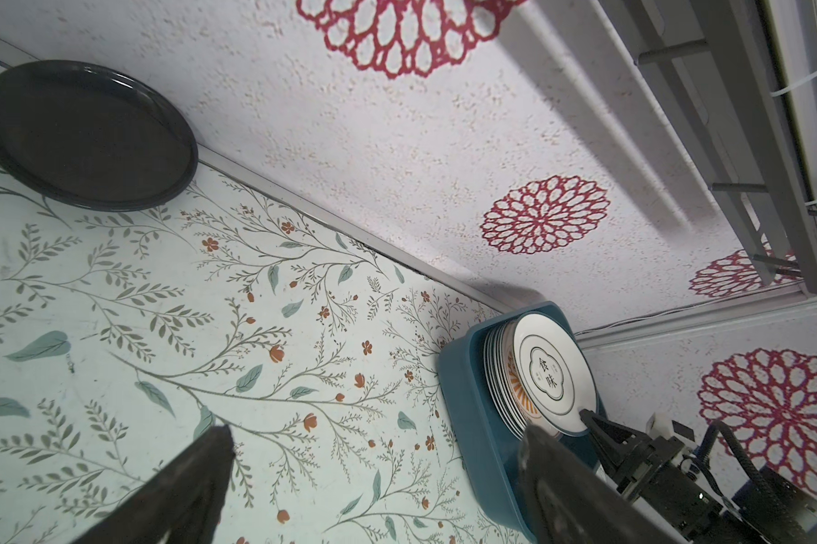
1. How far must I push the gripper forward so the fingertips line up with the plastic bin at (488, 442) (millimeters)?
~174 mm
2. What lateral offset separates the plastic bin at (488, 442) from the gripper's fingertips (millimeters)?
137 mm right
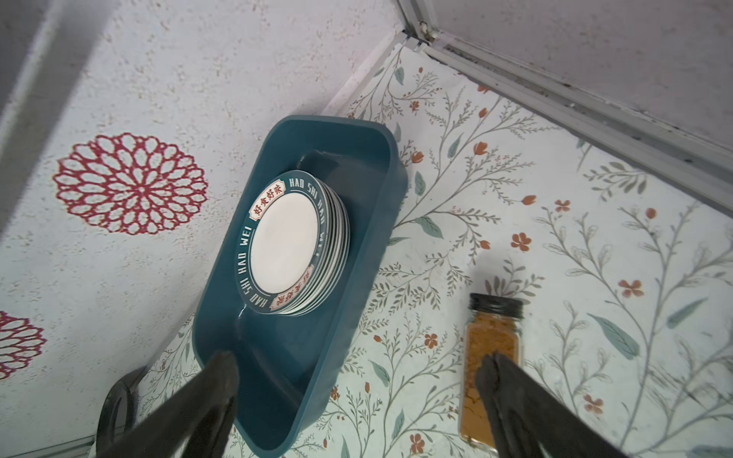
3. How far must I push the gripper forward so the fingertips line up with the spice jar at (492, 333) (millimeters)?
~83 mm
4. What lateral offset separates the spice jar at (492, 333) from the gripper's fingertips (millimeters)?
105 mm right
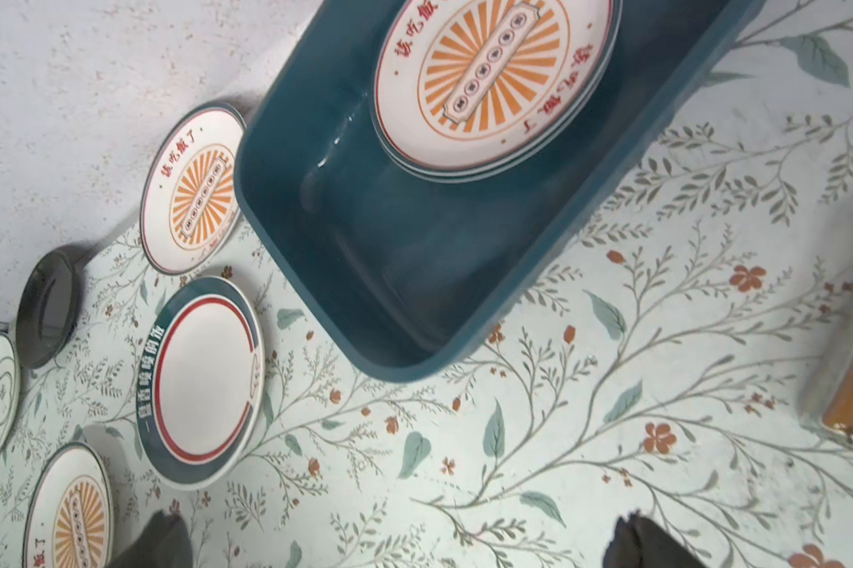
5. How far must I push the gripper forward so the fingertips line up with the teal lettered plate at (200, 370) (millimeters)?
~291 mm
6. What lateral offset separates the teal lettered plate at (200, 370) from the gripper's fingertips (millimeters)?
199 mm left
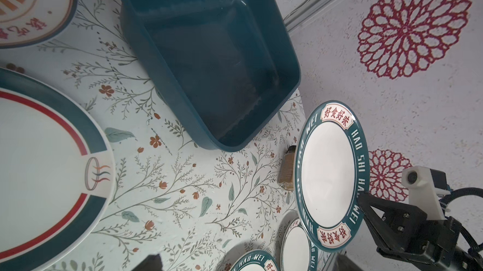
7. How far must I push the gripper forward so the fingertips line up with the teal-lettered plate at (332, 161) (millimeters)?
~161 mm
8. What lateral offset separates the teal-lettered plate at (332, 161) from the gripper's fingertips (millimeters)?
120 mm right
